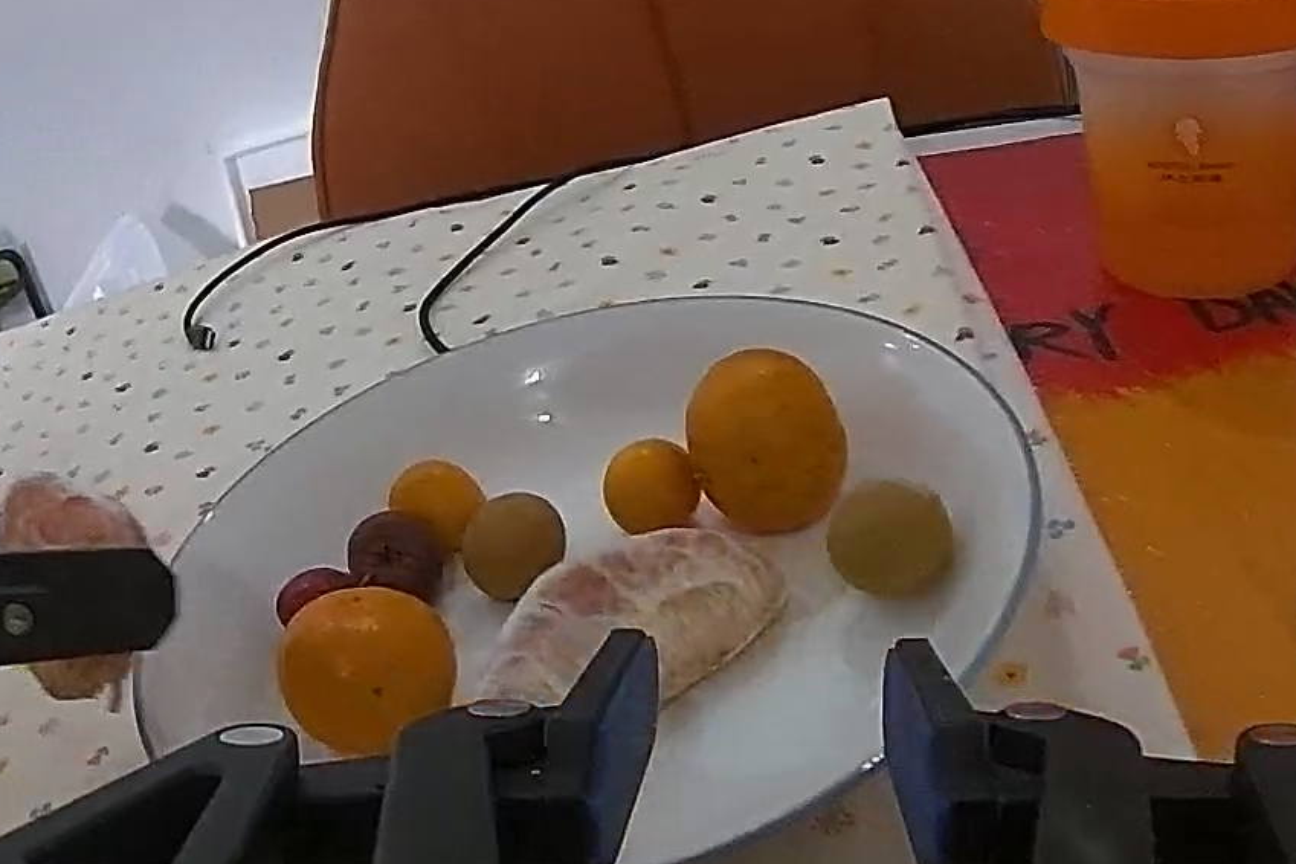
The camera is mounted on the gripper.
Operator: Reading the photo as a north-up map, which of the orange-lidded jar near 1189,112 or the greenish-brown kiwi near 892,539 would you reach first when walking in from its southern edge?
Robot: The greenish-brown kiwi.
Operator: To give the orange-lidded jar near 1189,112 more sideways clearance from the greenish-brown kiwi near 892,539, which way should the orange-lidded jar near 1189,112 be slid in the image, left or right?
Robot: Right.
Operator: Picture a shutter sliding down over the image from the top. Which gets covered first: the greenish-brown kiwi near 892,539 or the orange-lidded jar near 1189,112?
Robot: The orange-lidded jar.
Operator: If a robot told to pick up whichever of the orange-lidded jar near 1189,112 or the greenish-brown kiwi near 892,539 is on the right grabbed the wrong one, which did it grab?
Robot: The greenish-brown kiwi.
